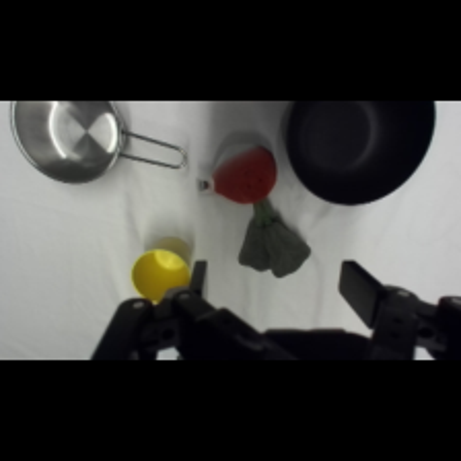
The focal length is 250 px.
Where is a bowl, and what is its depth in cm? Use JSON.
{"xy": [359, 149], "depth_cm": 35.7}
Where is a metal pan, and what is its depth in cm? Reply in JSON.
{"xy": [64, 138], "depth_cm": 34.3}
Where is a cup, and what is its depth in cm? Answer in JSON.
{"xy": [159, 272], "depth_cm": 40.2}
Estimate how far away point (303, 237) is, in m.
0.399
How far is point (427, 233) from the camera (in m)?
0.402
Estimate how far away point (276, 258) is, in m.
0.361
